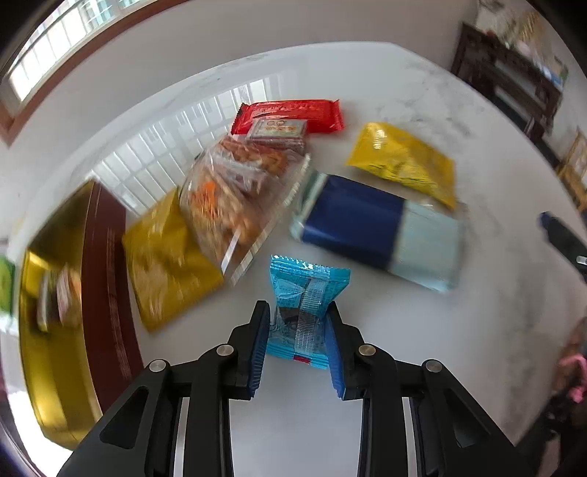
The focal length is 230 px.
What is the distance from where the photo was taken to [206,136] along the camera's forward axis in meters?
0.21

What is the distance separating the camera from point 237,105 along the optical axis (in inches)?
9.21

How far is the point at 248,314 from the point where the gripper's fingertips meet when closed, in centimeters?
2.9

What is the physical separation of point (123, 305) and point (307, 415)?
0.482ft

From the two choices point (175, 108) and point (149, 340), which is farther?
point (175, 108)

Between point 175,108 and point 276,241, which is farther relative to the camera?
point 175,108

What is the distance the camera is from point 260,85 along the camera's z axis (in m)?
0.25

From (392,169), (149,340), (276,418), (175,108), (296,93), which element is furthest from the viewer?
(175,108)

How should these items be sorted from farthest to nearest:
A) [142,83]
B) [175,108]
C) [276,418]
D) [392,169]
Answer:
[142,83] → [175,108] → [392,169] → [276,418]

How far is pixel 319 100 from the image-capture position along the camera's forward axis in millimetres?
200

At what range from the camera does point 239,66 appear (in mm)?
305

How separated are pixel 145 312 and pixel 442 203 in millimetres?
240

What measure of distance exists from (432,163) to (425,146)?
0.073ft

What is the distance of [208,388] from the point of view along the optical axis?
57mm

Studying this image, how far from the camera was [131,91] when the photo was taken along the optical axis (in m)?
0.57

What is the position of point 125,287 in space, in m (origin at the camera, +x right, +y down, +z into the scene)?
(-0.133, 0.031, 0.140)

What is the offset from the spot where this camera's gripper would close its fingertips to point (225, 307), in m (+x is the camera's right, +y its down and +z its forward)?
(-0.043, 0.003, 0.005)

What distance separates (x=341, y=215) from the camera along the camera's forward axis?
13.6 cm

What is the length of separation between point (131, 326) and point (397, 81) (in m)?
0.44

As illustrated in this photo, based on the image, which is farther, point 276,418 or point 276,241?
point 276,241

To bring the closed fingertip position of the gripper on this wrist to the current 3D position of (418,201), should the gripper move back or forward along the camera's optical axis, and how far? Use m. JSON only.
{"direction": "forward", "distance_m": 0.025}

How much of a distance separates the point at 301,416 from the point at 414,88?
1.325 ft

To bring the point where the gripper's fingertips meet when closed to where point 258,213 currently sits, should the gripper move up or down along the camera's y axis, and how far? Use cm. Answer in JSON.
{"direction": "up", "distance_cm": 5.6}

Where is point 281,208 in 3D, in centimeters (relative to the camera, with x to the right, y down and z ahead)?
(-0.8, -2.5, 14.5)

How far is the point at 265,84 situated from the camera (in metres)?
0.25

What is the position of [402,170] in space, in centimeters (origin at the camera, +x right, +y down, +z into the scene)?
(8.2, -5.9, 15.0)

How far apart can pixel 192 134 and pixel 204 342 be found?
0.22 metres
